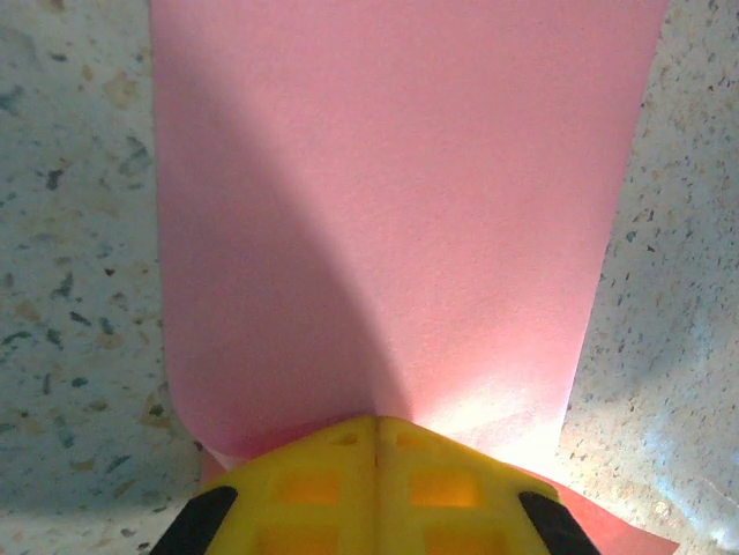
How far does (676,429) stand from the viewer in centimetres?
16.9

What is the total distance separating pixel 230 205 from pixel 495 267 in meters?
0.060

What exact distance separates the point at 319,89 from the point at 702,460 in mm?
219

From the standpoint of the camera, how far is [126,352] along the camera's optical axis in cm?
6.7

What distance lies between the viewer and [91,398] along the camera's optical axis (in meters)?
0.066

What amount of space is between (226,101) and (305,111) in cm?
1.2

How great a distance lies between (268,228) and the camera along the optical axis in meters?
0.073

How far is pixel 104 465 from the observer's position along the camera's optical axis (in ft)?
0.226

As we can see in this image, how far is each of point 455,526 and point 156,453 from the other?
0.048 metres

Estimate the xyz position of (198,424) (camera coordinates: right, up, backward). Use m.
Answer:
(-0.029, -0.025, -0.075)

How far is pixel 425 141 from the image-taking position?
0.084 m

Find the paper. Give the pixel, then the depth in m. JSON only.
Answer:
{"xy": [381, 208], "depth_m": 0.083}

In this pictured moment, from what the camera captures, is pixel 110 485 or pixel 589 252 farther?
pixel 589 252

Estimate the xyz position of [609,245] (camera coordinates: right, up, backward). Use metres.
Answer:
(0.065, 0.008, -0.121)

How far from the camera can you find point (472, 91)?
0.087m

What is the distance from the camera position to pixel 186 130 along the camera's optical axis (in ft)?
0.210

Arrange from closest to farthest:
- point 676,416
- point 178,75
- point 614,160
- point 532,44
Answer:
1. point 178,75
2. point 532,44
3. point 614,160
4. point 676,416

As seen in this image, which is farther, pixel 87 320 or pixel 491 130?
pixel 491 130
